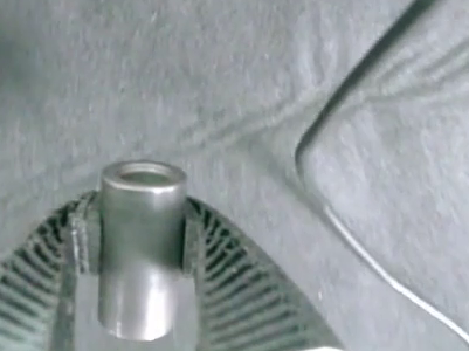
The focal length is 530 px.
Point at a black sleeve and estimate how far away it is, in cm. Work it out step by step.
Pixel: (144, 256)
Opposite edges: (102, 250), (183, 251)
Span in the image = sqrt((183 - 102)**2 + (251 - 250)**2) = 81 px
True span ~ 1.9 cm
Depth = focal length * true span / span in the image = 530 * 1.9 / 81 = 12.4 cm
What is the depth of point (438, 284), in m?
0.212
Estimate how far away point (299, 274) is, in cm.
21.5
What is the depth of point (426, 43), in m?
0.186
